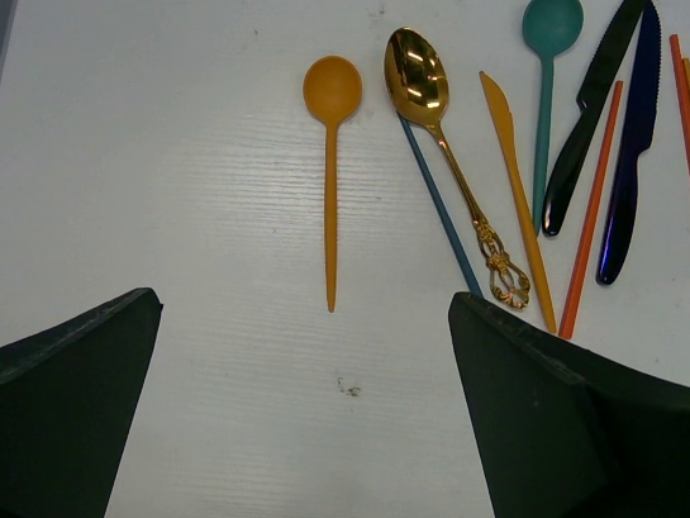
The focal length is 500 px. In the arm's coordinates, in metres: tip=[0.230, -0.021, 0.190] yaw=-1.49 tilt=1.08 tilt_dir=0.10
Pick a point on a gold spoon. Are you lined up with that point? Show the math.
Gold spoon: pixel (434, 110)
Where the gripper would land if lowered straight down: (325, 325)
Error right in the picture ≈ 0.074 m
Error up in the picture ≈ 0.145 m
Picture right, in the arm's axes = (cos(yaw), sin(yaw)) = (cos(-1.49), sin(-1.49)) = (0.081, -0.997)
Picture up, in the arm's axes = (-sin(yaw), cos(yaw)) = (0.997, 0.081)
Move = error right × picture right + error up × picture up = 0.074 × (0.081, -0.997) + 0.145 × (0.997, 0.081) = (0.151, -0.062) m
Target = tip + move = (0.230, -0.021) + (0.151, -0.062) = (0.381, -0.083) m
Distance to move = √(0.151² + (-0.062)²) = 0.163 m
Lined up (within 0.02 m)? 0.163 ≥ 0.02, so no
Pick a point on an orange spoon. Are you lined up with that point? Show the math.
Orange spoon: pixel (329, 161)
Where the gripper would land if lowered straight down: (325, 325)
Error right in the picture ≈ 0.002 m
Error up in the picture ≈ 0.113 m
Picture right, in the arm's axes = (cos(yaw), sin(yaw)) = (cos(-1.49), sin(-1.49)) = (0.081, -0.997)
Picture up, in the arm's axes = (-sin(yaw), cos(yaw)) = (0.997, 0.081)
Move = error right × picture right + error up × picture up = 0.002 × (0.081, -0.997) + 0.113 × (0.997, 0.081) = (0.113, 0.007) m
Target = tip + move = (0.230, -0.021) + (0.113, 0.007) = (0.343, -0.014) m
Distance to move = √(0.113² + 0.007²) = 0.113 m
Lined up (within 0.02 m)? 0.113 ≥ 0.02, so no
